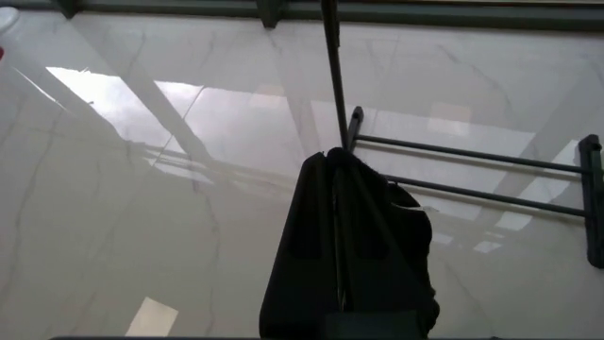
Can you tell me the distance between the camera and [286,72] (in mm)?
1391

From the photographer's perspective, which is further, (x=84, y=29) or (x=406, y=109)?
(x=84, y=29)

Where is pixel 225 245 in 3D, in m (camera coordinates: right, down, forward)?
(-0.235, 0.238, 1.011)

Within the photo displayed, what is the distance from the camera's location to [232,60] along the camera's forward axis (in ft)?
4.897

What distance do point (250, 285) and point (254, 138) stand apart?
57.1cm

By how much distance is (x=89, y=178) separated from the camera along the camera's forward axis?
1.270 meters

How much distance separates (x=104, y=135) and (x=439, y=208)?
1.414 meters

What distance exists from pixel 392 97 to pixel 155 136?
1005 mm

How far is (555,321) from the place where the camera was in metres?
0.767

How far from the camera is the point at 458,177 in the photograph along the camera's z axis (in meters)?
1.004

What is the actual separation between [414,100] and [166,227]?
40.44 inches

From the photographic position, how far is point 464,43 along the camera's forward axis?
1.285 metres

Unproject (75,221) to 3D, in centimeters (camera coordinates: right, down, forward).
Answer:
(-82.1, 18.3, 114.6)

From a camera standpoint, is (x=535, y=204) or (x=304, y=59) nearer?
(x=535, y=204)

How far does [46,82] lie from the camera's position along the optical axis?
1694mm

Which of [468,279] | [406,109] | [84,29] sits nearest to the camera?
[468,279]

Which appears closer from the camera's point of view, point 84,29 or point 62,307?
point 62,307

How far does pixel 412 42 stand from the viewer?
134.4 cm

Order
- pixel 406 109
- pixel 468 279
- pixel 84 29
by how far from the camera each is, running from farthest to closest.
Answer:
pixel 84 29 > pixel 406 109 > pixel 468 279

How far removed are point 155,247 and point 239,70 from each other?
0.865 metres

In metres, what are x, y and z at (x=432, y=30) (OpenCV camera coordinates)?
(0.597, -0.623, 1.356)

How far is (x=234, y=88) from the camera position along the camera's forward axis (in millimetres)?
1397

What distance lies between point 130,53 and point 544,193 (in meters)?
1.952
